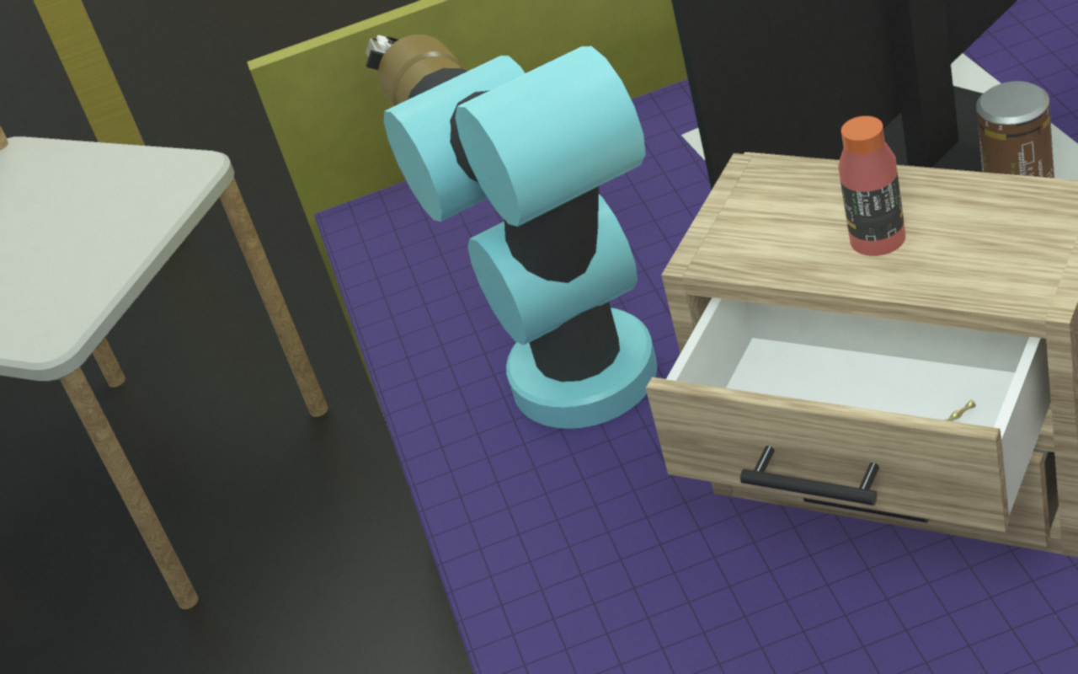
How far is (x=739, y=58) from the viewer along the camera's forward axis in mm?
1643

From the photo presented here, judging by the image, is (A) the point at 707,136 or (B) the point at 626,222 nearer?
(A) the point at 707,136

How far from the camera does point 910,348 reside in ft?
4.921

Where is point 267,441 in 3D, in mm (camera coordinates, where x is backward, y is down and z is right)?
(-2794, 155, -401)

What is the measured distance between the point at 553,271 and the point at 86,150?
1.213 metres

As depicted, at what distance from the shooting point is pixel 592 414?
5.645 feet

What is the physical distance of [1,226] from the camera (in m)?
2.536

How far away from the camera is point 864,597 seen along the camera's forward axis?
151.0cm

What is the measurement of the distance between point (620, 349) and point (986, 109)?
405mm

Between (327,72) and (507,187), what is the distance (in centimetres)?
68.9

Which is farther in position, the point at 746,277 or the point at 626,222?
the point at 626,222

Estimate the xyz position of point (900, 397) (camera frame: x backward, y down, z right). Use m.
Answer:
(-1.478, 0.047, 0.282)

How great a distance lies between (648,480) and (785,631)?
0.219 m

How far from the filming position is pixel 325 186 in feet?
7.187

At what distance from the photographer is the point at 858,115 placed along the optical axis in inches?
71.31

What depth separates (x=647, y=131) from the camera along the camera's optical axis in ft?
6.796

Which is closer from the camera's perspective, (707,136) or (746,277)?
(746,277)
